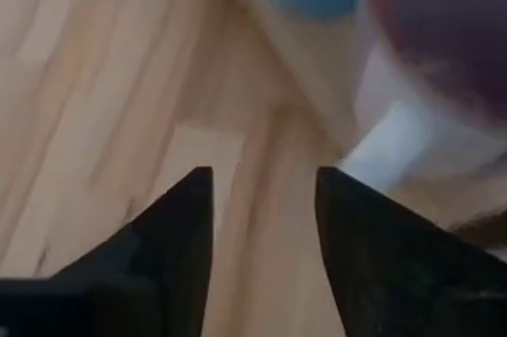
Question: Sharing only one half of the picture, left or right, which half would mostly show the handle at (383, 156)?
Answer: right

Question: Suppose the handle gets bumped leftward in the photo. Does that move it toward the centre?
Answer: yes

